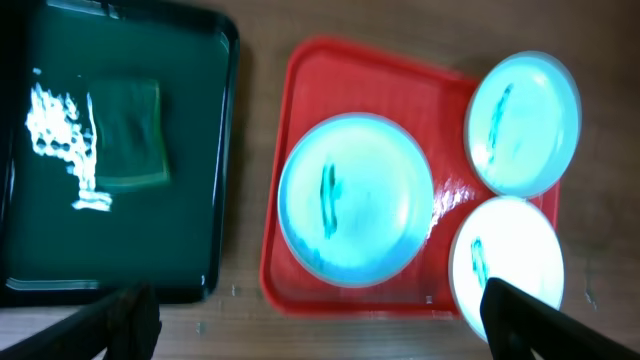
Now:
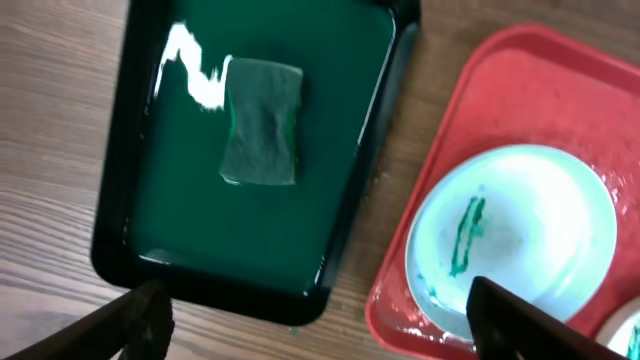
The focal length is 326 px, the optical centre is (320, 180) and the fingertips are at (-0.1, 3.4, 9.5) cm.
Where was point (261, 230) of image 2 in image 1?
[147, 231]
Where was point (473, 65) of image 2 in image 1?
[293, 67]
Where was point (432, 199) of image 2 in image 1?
[291, 172]
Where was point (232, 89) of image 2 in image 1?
[95, 105]
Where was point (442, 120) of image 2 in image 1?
[281, 110]
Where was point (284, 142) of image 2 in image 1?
[152, 143]
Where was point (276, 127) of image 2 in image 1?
[142, 131]
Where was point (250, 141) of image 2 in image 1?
[120, 146]
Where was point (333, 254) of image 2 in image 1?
[218, 235]
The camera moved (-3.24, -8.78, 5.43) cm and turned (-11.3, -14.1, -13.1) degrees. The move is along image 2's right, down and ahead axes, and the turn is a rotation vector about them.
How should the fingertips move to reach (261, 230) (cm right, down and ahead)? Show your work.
Match in image 1: (147, 231)
Lens distortion: small
Without the rotation = (147, 231) rotated by (11.3, 14.1, 13.1) degrees = (240, 137)
Disparity in y = 137 - 230 = -93 px
Pixels from centre = 137 - 180 = -43 px
Depth = (focal length * move down - pixels from centre * move ahead) / disparity = (326 * (-8.78) - (-43) * 5.43) / (-93) = (-2862.28 - (-233.49)) / (-93) = -2628.79 / (-93) = 28.3 cm
Right of the camera = (x - centre x) * depth / focal length = (261 - 320) * 28.3 / 326 = -5.1 cm
Down from the camera = (y - centre y) * depth / focal length = (230 - 180) * 28.3 / 326 = 4.3 cm
Offset = (right, down, depth) - fingertips = (-5.1, 4.3, 28.3) - (-0.1, 3.4, 9.5) = (-5.0, 0.9, 18.8) cm
Between the fingers? no
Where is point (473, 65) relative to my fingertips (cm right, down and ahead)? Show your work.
Match in image 1: (293, 67)
Lens distortion: small
Without the rotation = (293, 67) rotated by (11.3, 14.1, 13.1) degrees = (412, -8)
Disparity in y = -8 - 65 = -73 px
Pixels from centre = -8 - 180 = -188 px
Depth = (focal length * move down - pixels from centre * move ahead) / disparity = (326 * (-8.78) - (-188) * 5.43) / (-73) = (-2862.28 - (-1020.84)) / (-73) = -1841.44 / (-73) = 25.2 cm
Right of the camera = (x - centre x) * depth / focal length = (473 - 320) * 25.2 / 326 = 11.8 cm
Down from the camera = (y - centre y) * depth / focal length = (65 - 180) * 25.2 / 326 = -8.9 cm
Offset = (right, down, depth) - fingertips = (11.8, -8.9, 25.2) - (-0.1, 3.4, 9.5) = (11.9, -12.3, 15.7) cm
Between the fingers? no
